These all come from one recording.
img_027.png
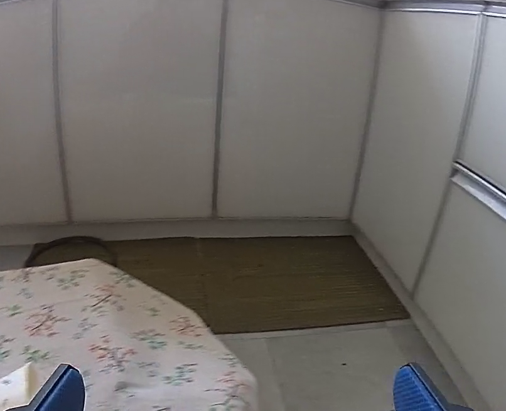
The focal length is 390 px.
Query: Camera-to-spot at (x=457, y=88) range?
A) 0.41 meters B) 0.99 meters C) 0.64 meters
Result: C) 0.64 meters
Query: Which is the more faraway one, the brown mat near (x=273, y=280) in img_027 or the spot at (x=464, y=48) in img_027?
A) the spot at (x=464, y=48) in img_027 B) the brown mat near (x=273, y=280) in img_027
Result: B) the brown mat near (x=273, y=280) in img_027
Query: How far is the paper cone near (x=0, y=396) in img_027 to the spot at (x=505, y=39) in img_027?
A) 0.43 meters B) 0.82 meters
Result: B) 0.82 meters
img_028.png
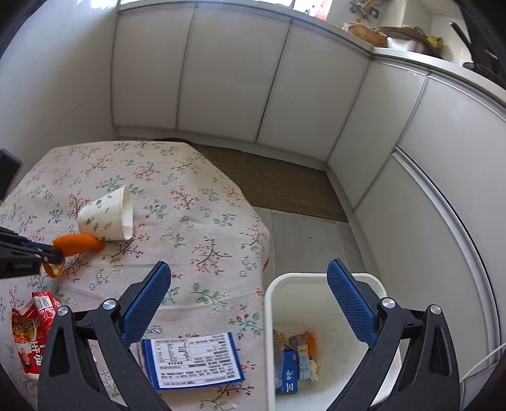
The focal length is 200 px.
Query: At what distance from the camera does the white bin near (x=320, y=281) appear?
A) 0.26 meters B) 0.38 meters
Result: A) 0.26 meters
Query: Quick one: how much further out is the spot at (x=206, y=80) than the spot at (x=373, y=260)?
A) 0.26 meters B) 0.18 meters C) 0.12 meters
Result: C) 0.12 meters
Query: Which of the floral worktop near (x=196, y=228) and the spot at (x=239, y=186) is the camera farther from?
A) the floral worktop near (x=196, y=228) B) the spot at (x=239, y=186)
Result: B) the spot at (x=239, y=186)
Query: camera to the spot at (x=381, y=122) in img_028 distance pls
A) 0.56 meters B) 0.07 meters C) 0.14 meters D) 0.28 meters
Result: A) 0.56 meters
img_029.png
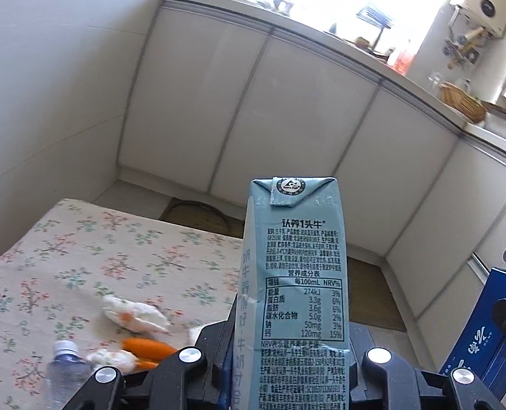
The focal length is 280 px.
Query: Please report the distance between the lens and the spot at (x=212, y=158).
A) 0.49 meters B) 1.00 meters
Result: B) 1.00 meters
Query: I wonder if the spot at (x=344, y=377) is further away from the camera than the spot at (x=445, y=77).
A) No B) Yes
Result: A) No
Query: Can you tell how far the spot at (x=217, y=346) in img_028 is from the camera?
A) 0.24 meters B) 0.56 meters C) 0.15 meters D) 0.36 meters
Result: C) 0.15 meters
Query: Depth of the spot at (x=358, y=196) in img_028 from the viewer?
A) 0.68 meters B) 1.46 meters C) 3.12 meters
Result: A) 0.68 meters
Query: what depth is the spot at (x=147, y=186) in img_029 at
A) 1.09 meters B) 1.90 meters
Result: A) 1.09 meters
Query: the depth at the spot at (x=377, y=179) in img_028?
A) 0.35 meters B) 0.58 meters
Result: B) 0.58 meters
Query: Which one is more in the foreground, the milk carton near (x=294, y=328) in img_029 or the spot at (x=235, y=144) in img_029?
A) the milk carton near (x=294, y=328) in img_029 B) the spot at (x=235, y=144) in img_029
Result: A) the milk carton near (x=294, y=328) in img_029
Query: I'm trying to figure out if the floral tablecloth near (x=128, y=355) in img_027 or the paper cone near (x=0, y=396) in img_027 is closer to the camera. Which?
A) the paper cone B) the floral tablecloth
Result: A) the paper cone
